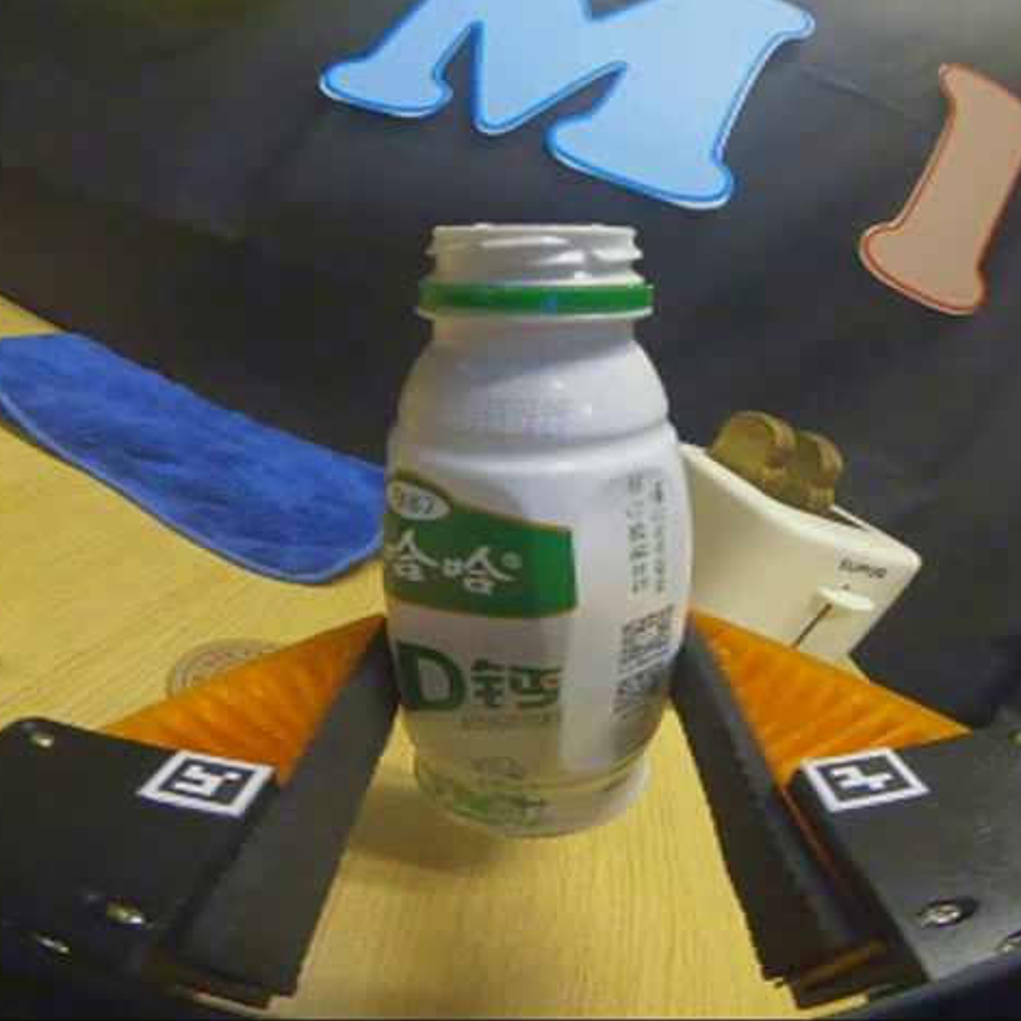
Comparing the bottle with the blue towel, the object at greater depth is the blue towel.
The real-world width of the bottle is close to two inches.
